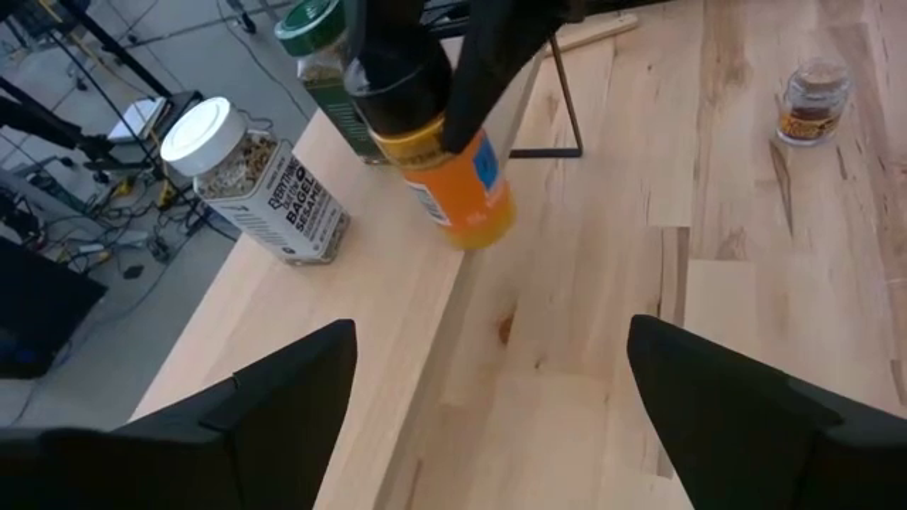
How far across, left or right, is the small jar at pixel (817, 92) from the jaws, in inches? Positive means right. 10.2
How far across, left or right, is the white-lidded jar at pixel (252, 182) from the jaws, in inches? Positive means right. -4.7
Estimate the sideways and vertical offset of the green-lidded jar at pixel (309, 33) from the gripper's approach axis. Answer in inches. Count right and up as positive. [-3.6, 3.4]
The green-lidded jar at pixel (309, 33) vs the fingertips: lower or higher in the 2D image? higher
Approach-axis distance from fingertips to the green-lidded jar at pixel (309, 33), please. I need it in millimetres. 181
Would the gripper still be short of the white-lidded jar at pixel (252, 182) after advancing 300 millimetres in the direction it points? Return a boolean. false
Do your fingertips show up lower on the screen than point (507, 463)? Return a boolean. false
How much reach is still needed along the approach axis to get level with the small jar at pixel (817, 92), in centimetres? 27.0
